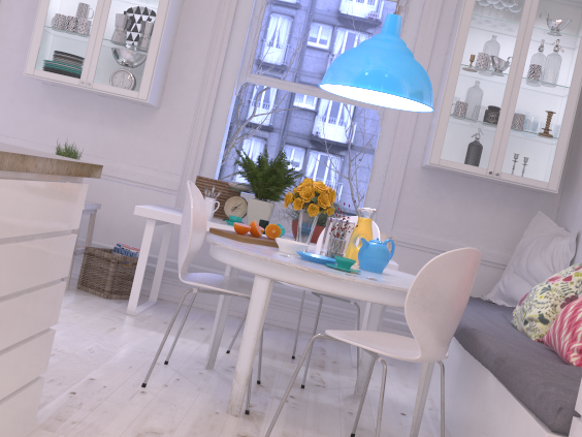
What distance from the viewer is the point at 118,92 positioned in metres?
5.76

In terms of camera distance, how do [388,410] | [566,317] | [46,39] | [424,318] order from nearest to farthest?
[424,318] < [566,317] < [388,410] < [46,39]

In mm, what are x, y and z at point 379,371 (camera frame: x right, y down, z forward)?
(502, 868, 5241)

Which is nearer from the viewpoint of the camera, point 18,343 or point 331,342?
point 18,343

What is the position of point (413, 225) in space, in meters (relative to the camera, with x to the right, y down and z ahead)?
(0.81, 0.05, 6.09)

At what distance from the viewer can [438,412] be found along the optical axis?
4476mm

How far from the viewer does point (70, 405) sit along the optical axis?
3.21 metres

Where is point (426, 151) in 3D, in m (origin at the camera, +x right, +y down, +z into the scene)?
(0.88, -0.44, 5.92)

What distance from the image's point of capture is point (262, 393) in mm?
4051

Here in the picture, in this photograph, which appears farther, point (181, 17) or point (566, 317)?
point (181, 17)

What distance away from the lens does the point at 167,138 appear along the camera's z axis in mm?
6151

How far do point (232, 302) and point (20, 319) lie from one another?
3.64 metres

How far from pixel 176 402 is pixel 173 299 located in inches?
101

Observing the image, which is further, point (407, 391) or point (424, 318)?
point (407, 391)

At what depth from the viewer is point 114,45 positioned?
5753mm

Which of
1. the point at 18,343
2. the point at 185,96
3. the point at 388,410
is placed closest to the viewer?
the point at 18,343

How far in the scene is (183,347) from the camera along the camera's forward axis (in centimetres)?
466

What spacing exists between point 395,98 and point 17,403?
258 centimetres

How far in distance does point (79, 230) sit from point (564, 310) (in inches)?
142

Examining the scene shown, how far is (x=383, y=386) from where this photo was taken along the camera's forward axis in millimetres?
3008

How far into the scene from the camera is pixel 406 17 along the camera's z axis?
240 inches

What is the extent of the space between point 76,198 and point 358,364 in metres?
2.23

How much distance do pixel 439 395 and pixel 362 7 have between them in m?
2.84
